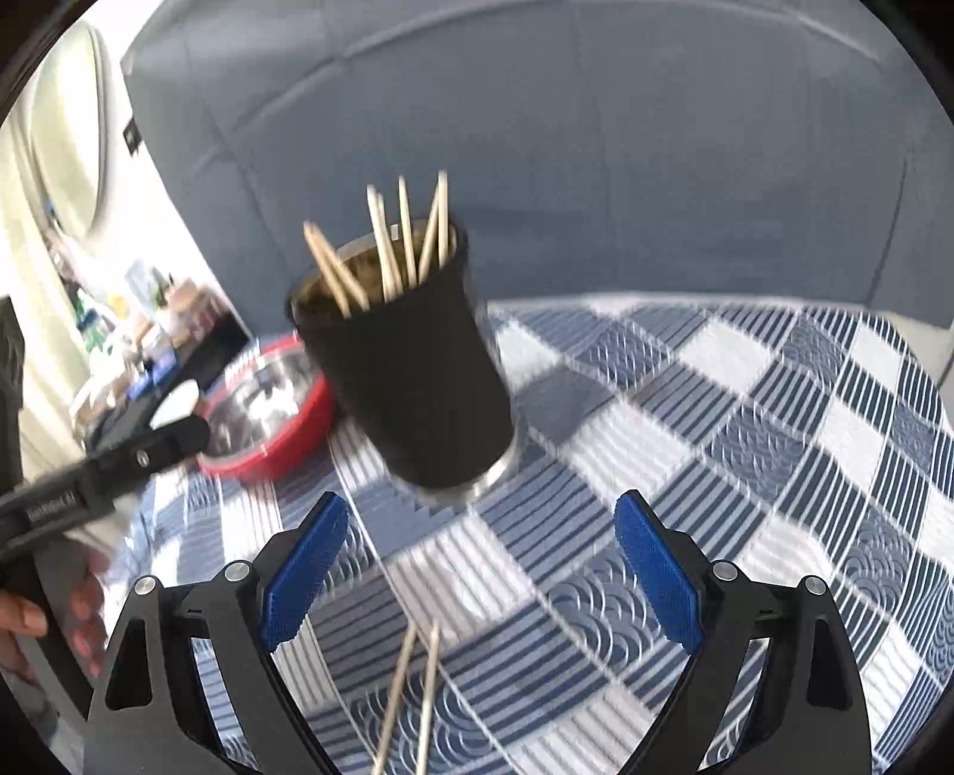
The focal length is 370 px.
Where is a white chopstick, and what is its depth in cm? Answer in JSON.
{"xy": [395, 690], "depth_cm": 16.7}
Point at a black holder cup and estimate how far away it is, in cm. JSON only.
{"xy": [412, 367], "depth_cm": 17.5}
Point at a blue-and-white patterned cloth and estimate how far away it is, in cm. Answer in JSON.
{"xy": [578, 663], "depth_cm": 16.0}
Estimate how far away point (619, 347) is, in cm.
31.6
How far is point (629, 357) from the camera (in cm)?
30.6
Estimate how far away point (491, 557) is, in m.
0.220
